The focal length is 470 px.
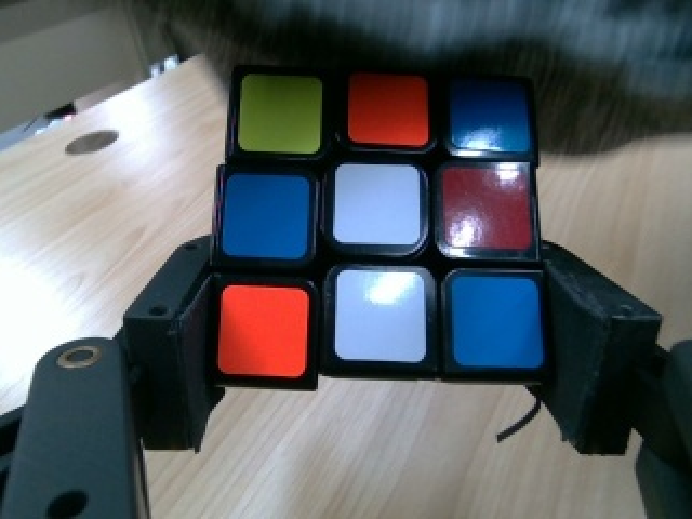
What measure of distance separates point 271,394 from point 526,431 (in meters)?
0.099

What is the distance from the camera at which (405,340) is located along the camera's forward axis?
8.7cm

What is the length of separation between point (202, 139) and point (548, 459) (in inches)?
13.71

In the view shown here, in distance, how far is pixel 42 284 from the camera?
0.263 meters

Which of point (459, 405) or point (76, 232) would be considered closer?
point (459, 405)

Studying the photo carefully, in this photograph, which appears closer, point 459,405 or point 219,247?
point 219,247

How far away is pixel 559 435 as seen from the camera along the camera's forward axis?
17.1cm

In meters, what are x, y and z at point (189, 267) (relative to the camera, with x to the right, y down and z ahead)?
(-0.030, 0.001, 0.088)

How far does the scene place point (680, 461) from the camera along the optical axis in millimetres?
68

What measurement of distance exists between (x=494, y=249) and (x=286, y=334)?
0.138ft

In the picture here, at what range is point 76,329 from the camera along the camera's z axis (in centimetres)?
23.2

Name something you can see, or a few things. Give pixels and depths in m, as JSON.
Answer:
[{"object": "puzzle cube", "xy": [375, 210], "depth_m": 0.091}]

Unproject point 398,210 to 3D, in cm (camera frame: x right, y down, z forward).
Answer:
(1.0, -0.9, 9.1)

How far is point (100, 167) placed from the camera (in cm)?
37.5

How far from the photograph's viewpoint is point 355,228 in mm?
90

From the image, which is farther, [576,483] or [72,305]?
[72,305]

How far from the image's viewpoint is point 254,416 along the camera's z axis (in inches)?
7.31

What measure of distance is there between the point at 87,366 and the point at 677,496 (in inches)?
3.34
